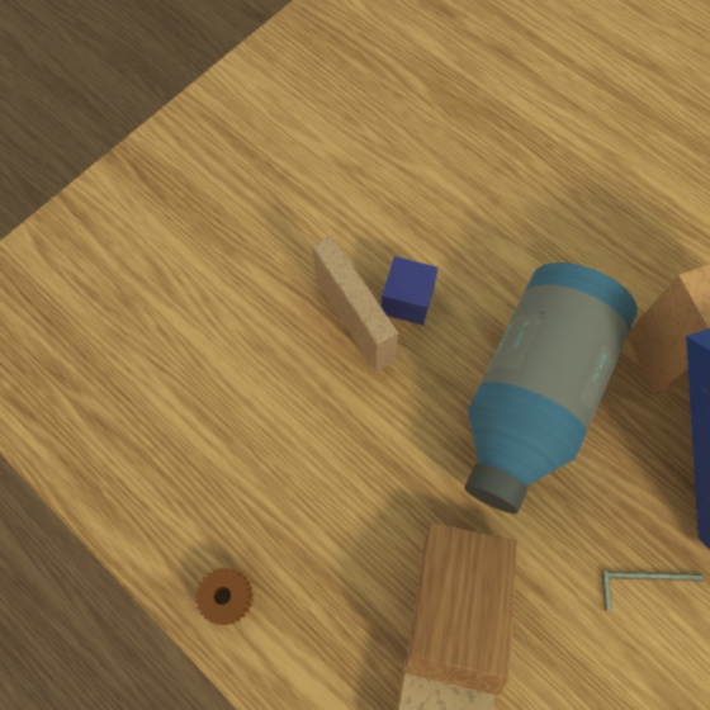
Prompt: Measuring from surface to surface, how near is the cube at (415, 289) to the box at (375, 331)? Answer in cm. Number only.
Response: 0.9

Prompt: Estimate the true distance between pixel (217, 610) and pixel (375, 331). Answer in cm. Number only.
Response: 16.6

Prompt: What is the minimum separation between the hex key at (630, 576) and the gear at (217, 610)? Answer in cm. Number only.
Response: 18.6

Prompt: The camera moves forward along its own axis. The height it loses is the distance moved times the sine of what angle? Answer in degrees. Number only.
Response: 70

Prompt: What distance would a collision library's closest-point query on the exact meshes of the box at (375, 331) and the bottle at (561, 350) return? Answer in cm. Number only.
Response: 5.1

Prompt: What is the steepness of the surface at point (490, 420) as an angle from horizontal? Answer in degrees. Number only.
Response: 54

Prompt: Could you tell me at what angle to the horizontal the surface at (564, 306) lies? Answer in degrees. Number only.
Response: 16

